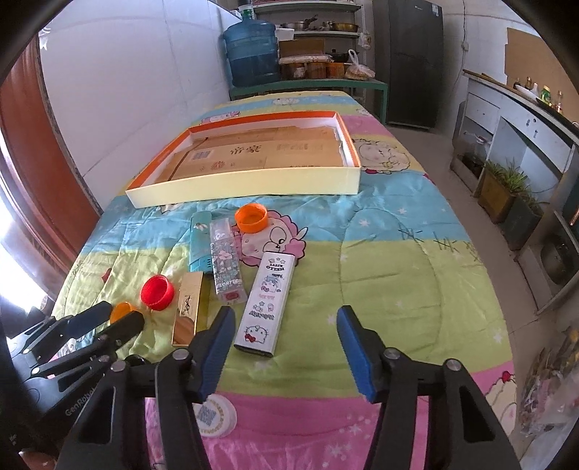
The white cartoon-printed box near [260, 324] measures 25 millimetres across.
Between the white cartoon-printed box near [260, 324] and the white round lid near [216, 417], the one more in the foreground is the white round lid.
